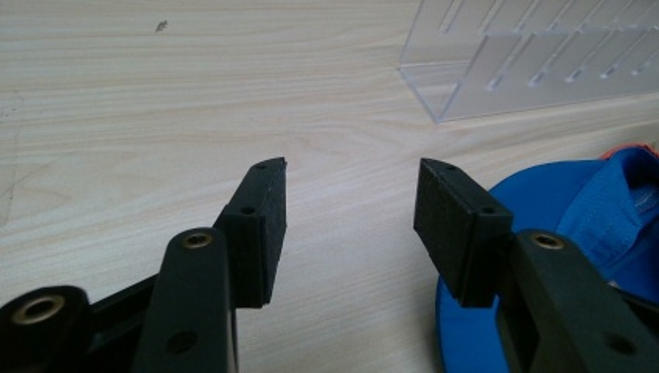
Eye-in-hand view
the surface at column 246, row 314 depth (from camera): 0.145 m
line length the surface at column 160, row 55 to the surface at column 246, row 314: 0.189 m
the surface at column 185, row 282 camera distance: 0.062 m
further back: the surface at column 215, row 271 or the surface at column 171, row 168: the surface at column 171, row 168
